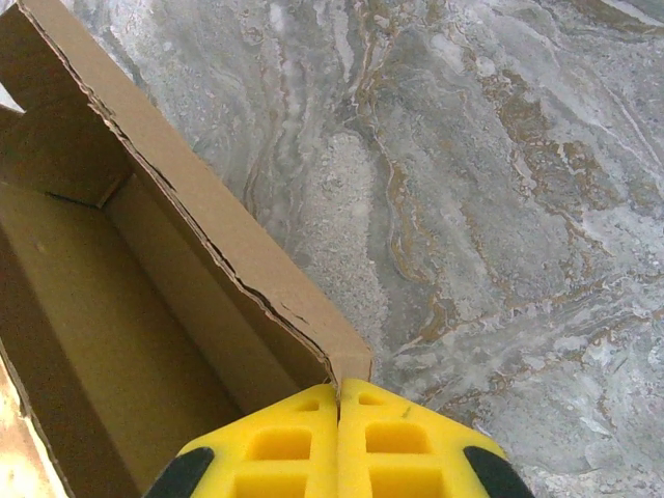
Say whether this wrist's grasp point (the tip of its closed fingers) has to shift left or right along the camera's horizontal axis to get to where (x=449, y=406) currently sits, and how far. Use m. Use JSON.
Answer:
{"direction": "right", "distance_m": 0.069}

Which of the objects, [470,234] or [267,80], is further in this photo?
[267,80]

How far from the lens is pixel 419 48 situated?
307mm

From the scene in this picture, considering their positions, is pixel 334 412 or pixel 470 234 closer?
pixel 334 412

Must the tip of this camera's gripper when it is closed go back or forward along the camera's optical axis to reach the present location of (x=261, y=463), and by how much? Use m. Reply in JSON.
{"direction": "back", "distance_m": 0.033}

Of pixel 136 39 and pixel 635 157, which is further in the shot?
pixel 136 39

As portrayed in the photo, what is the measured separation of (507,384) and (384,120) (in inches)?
7.78

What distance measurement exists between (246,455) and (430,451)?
1.16 inches

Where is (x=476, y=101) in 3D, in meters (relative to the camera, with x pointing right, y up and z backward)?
(0.101, 0.105, -0.284)

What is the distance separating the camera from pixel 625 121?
0.828ft

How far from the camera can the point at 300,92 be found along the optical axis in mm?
329

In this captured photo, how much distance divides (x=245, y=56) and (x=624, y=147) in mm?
299

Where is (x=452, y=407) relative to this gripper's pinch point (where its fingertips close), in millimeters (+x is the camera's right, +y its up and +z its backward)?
(71, -60, -150)

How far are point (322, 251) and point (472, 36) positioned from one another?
0.193m

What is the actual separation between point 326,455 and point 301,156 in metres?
0.274

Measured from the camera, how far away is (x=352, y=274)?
0.921 ft

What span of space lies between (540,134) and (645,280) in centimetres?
10.9

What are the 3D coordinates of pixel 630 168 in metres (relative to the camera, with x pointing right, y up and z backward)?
(0.182, 0.050, -0.246)

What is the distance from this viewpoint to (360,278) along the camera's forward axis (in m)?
0.278

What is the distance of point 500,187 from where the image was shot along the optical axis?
26.5 cm

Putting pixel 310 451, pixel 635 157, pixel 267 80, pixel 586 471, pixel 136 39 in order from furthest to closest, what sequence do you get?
pixel 136 39 → pixel 267 80 → pixel 635 157 → pixel 586 471 → pixel 310 451

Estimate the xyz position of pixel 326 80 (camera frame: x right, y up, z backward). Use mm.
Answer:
(-6, 136, -324)

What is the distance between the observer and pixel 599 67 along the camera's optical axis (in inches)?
10.43

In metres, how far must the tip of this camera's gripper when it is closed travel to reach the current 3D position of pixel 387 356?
0.174

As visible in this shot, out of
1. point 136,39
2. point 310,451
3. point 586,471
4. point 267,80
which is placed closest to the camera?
point 310,451

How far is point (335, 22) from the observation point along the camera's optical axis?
1.101ft

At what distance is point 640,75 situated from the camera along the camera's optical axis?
256mm
